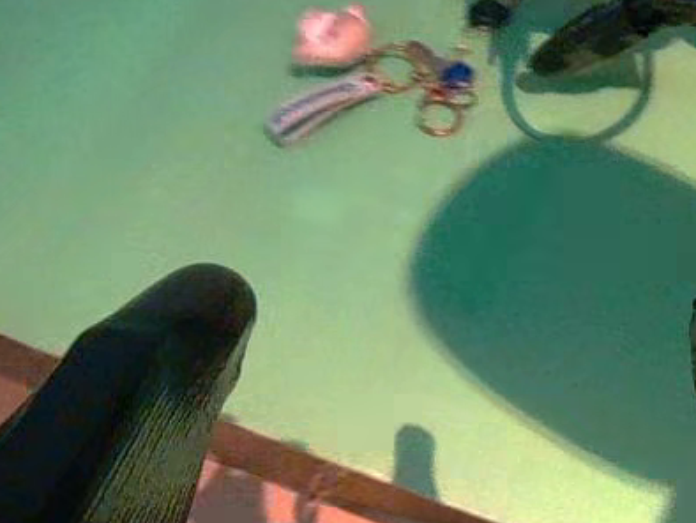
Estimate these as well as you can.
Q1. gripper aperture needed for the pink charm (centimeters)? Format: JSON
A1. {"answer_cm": 3.8}

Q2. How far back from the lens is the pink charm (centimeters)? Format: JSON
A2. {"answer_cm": 37.9}

